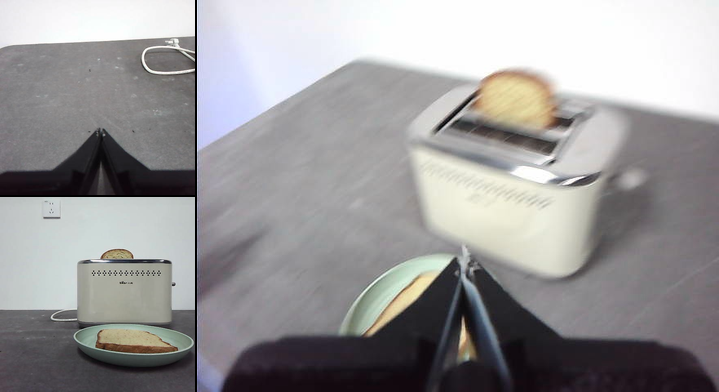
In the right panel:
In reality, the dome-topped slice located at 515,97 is 6.7cm wide.
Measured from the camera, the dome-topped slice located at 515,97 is 45.2cm away.
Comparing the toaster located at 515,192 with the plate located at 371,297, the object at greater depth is the plate.
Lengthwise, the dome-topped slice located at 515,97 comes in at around 10.4cm.
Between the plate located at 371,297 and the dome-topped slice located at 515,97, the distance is 31.2cm.
